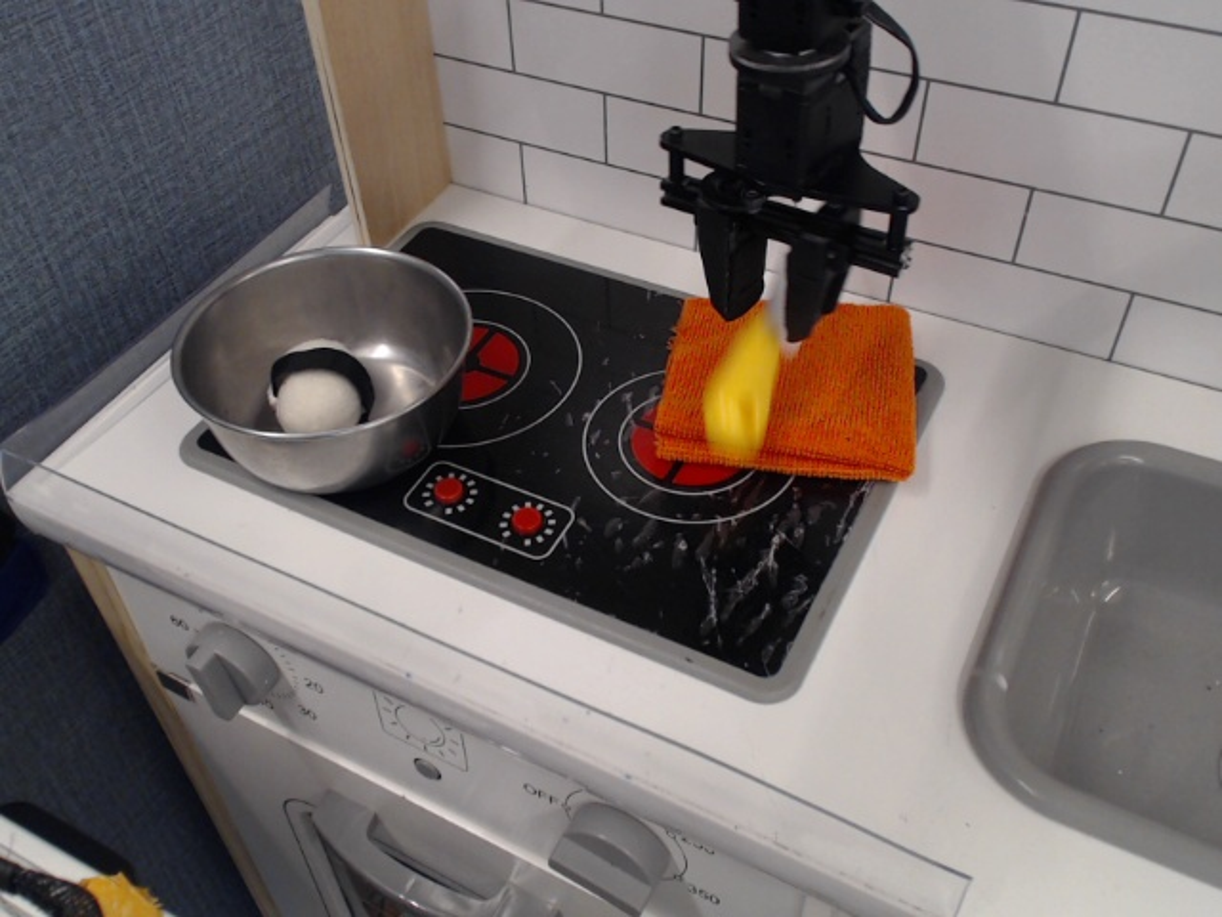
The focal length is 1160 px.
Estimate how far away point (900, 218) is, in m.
0.397
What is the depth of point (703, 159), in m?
0.425
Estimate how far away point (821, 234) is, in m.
0.409
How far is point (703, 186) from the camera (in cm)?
44.3
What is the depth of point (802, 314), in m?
0.434
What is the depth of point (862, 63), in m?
0.405
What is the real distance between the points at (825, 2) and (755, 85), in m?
0.036
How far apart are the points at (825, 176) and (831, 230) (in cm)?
1.9
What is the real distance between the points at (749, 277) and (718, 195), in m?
0.043
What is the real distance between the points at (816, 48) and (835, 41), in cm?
1.7
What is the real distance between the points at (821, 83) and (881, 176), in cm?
4.2
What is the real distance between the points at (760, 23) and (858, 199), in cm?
6.7
